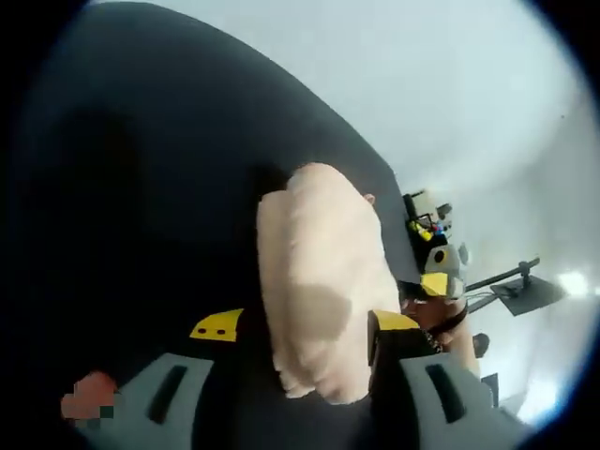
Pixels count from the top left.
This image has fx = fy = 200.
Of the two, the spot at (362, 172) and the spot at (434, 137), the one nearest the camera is the spot at (362, 172).
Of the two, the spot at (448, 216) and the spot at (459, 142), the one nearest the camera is the spot at (459, 142).
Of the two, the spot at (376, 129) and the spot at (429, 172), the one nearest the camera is the spot at (376, 129).
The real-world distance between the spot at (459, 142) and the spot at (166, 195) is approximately 41.3 inches.
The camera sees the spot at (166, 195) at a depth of 3.7 inches.
